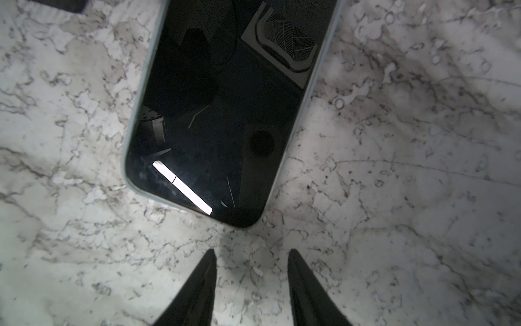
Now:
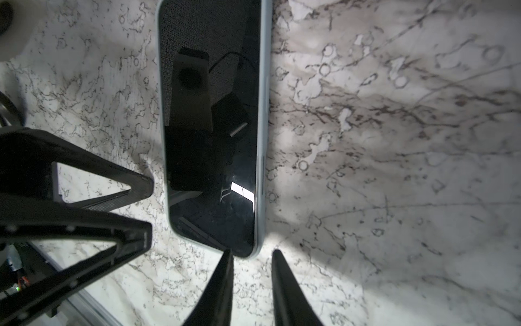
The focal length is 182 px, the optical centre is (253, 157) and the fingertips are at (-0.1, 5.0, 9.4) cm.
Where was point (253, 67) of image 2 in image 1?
out of view
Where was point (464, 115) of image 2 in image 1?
[459, 103]
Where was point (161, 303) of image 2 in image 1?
[48, 260]
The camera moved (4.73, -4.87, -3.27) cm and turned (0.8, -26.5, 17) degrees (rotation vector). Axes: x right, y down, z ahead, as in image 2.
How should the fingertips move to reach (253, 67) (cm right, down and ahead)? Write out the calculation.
Match in image 1: out of view, so can't triangulate
Depth by eye ≈ 9.4 cm
Right of the camera ≈ 0.0 cm
Down from the camera ≈ -4.3 cm
From the fingertips = (right, down, depth) − fingertips = (0.0, -4.3, 9.4) − (-0.1, 5.0, 9.4) = (0.1, -9.3, 0.0) cm
Between the fingers? no
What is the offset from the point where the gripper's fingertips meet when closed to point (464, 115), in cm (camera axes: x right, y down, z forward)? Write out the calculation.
Match in image 1: (459, 103)
Lens distortion: small
Without the rotation = (459, 103) rotated by (-0.8, 26.5, -17) degrees = (821, -126)
Shift in x = 821 − 464 = 357 px
Pixels from centre = 821 − 253 = 568 px
Depth = (focal length × move right − pixels from centre × move ahead) / shift = (182 × 4.73 − 568 × (-3.27)) / 357 = (860.86 − (-1857.36)) / 357 = 2718.22 / 357 = 7.6 cm
Right of the camera ≈ 8.9 cm
Down from the camera ≈ -1.6 cm
From the fingertips = (right, down, depth) − fingertips = (8.9, -1.6, 7.6) − (-0.1, 5.0, 9.4) = (9.0, -6.6, -1.8) cm
Between the fingers? no
